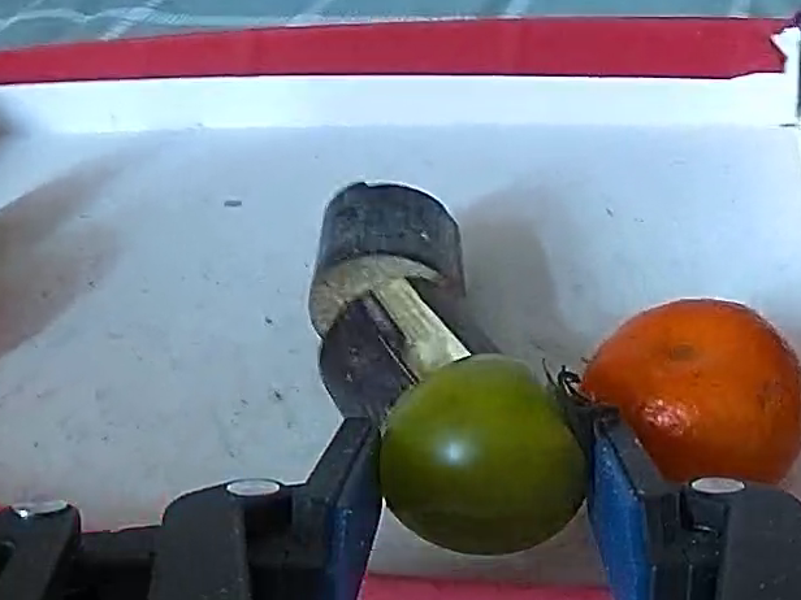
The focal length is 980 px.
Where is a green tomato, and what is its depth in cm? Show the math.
Location: (481, 468)
Edges: (430, 373), (522, 549)
Size in the image = √((522 - 430)² + (549 - 373)²) = 199 px
True size ≈ 2.8 cm
Distance = focal length · true size / size in the image = 980 · 2.8 / 199 = 13.8 cm
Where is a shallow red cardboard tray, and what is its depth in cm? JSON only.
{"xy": [308, 74], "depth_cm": 31.3}
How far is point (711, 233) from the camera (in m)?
0.253
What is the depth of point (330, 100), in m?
0.313
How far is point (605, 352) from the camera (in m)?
0.187
